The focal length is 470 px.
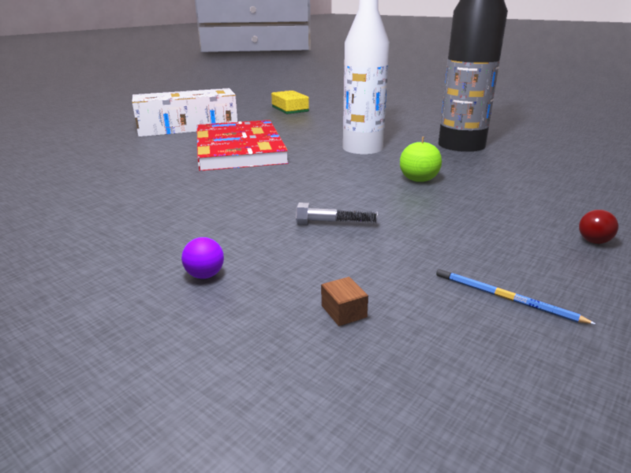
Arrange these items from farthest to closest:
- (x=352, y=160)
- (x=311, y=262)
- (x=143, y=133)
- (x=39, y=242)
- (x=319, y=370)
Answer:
(x=143, y=133) > (x=352, y=160) > (x=39, y=242) > (x=311, y=262) > (x=319, y=370)

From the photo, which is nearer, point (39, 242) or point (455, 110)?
point (39, 242)

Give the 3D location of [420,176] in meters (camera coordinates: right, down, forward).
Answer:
(0.158, -0.090, 0.714)

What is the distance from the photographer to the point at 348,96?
83.3 cm

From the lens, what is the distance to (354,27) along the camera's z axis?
2.583 feet

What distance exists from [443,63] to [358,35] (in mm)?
1238

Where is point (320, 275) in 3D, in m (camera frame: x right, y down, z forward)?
(0.005, 0.041, 0.500)

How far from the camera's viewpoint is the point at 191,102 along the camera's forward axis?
3.210 ft

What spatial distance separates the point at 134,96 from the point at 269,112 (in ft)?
1.038

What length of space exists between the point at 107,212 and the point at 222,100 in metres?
0.440

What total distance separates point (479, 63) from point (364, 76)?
19.5 cm

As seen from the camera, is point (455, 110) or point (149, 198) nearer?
point (149, 198)

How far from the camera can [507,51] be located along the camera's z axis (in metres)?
2.211

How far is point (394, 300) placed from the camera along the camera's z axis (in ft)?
1.505

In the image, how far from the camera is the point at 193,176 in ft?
2.510

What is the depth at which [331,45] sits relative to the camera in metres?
2.509

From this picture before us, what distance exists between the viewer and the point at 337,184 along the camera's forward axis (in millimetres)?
733

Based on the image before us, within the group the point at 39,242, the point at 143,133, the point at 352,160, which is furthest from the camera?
the point at 143,133

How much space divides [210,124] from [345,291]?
0.651 m

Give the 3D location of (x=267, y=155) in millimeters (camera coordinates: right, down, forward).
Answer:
(-81, -137, 806)

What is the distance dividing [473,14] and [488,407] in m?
0.660

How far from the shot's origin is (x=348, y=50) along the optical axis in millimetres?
801

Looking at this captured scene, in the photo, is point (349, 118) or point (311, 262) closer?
point (311, 262)
